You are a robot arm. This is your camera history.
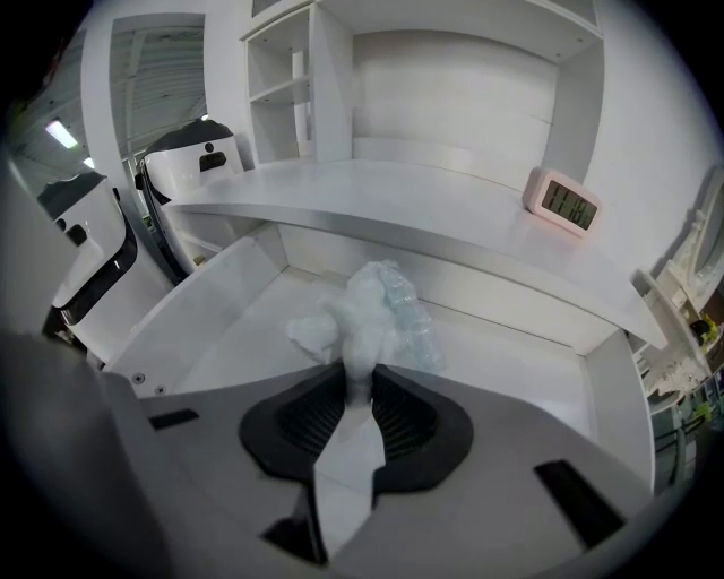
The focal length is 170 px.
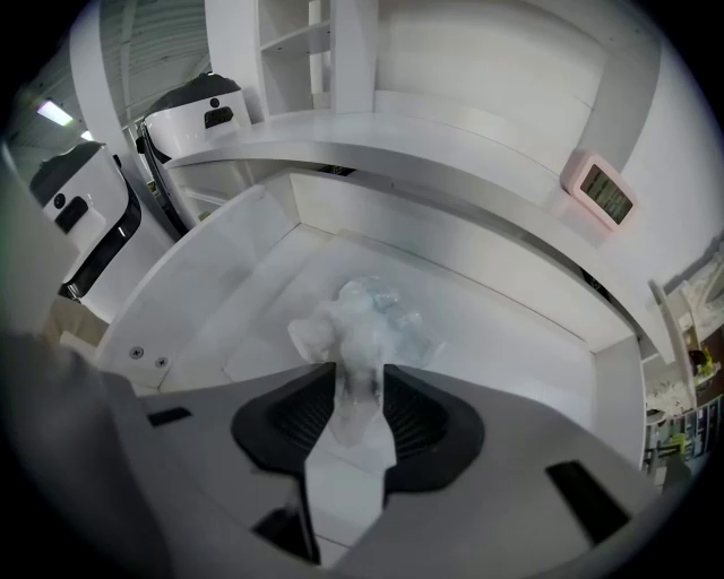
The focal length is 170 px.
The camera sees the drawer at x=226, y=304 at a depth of 162 mm.
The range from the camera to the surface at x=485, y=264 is 153 mm.
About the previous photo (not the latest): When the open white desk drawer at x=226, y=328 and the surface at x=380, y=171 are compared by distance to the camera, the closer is the open white desk drawer at x=226, y=328.
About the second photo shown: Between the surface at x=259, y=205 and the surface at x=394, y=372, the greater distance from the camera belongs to the surface at x=259, y=205.
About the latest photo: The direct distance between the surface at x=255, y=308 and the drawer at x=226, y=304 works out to 40 mm.
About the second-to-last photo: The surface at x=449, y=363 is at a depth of 149 mm.
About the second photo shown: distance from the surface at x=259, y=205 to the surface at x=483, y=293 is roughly 267 mm
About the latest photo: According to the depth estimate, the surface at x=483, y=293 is 164 mm from the camera.
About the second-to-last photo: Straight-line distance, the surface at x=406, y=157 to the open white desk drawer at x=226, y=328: 690 mm.
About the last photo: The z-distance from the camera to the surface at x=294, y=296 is 159 mm.
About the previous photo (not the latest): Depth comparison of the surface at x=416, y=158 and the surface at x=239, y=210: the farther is the surface at x=416, y=158.
